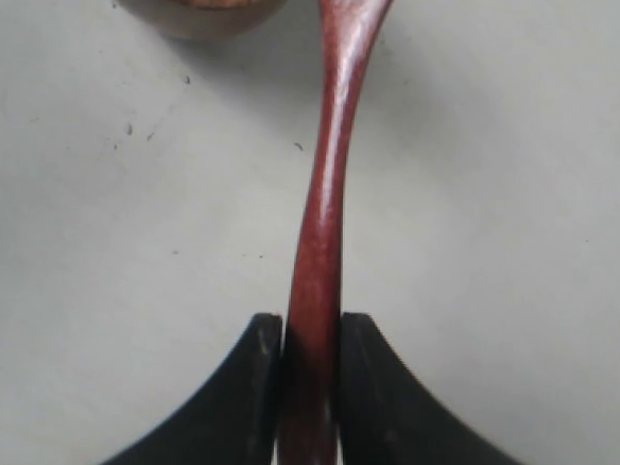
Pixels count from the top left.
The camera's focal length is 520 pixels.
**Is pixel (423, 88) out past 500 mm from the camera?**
No.

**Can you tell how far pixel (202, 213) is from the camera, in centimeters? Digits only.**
22.9

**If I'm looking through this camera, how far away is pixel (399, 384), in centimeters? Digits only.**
8.7

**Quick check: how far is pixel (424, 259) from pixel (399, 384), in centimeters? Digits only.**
18.5

